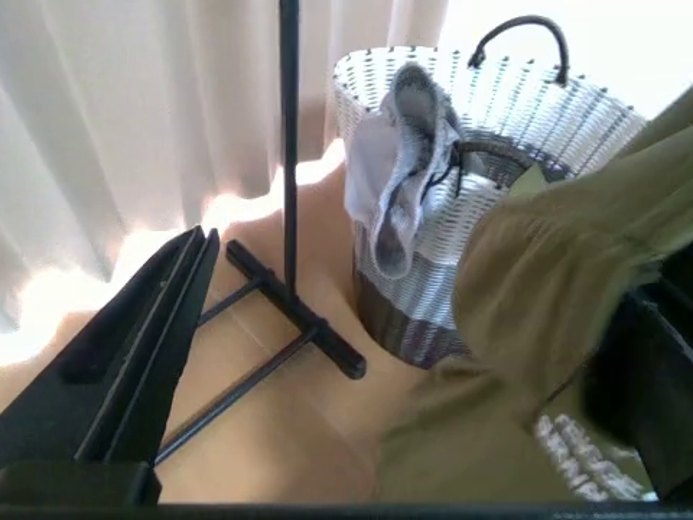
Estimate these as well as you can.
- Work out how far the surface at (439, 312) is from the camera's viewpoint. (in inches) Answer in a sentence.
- In this image, the depth of the surface at (439, 312) is roughly 28.2 inches.
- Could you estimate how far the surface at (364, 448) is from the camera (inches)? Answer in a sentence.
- The surface at (364, 448) is at a depth of 30.9 inches.
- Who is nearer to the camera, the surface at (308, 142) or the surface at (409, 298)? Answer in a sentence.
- Between the surface at (409, 298) and the surface at (308, 142), the nearer to the camera turns out to be the surface at (409, 298).
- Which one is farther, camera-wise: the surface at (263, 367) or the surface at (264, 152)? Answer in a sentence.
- Between the surface at (263, 367) and the surface at (264, 152), the one lying at greater depth is the surface at (264, 152).
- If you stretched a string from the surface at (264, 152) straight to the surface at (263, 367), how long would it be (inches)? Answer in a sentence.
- From the surface at (264, 152) to the surface at (263, 367) it is 17.9 inches.
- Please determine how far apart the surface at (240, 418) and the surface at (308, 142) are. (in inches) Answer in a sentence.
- The distance of the surface at (240, 418) from the surface at (308, 142) is about 24.4 inches.
